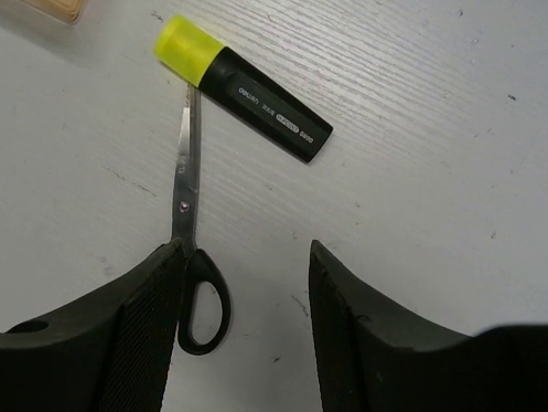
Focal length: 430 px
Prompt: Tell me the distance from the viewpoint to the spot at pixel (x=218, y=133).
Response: approx. 24.5 centimetres

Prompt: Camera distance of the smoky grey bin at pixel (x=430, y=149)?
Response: This photo doesn't show any smoky grey bin.

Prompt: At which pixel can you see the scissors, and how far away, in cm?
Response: (x=189, y=217), 25.0 centimetres

